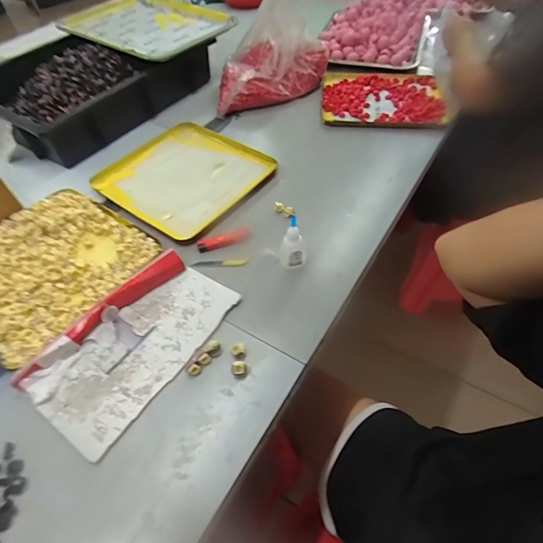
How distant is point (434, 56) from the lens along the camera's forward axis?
99.5 cm

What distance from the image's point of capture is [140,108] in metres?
0.731

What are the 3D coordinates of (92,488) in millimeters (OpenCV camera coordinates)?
(-168, 204, 350)

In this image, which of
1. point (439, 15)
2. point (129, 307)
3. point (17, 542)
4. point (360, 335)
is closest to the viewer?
point (17, 542)

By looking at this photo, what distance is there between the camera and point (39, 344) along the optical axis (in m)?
0.439

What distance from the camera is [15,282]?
0.497 meters

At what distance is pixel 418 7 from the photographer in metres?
0.946

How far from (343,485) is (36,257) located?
538 mm

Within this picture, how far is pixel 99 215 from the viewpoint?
57.3cm

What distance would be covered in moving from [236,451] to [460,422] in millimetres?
1010

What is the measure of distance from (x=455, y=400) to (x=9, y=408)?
3.799ft

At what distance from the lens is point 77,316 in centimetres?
45.6

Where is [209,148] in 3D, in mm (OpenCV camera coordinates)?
(-115, -227, 685)

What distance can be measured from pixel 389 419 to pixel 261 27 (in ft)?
2.547

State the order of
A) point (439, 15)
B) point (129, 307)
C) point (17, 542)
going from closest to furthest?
point (17, 542)
point (129, 307)
point (439, 15)

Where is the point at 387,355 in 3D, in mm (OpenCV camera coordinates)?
(378, 273, 1210)

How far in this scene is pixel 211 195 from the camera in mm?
607

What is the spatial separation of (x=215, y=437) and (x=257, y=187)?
0.407 meters

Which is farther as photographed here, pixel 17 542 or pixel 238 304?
pixel 238 304

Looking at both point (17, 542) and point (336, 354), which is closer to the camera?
point (17, 542)

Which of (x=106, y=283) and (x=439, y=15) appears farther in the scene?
(x=439, y=15)

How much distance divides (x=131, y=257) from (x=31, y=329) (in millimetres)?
149

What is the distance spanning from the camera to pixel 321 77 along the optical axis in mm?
795
